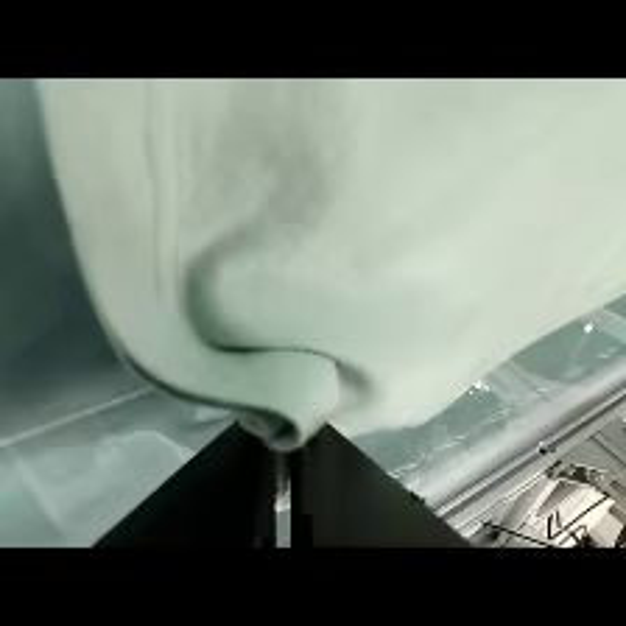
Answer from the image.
Depth-wise, of the spot at pixel 23,238 and the spot at pixel 510,482, the nearer is the spot at pixel 23,238.
The Euclidean distance from the spot at pixel 23,238 to the spot at pixel 605,448 measures forty-five centimetres.
Relative to the camera, the spot at pixel 537,479 sits at a depth of forty-four centimetres.
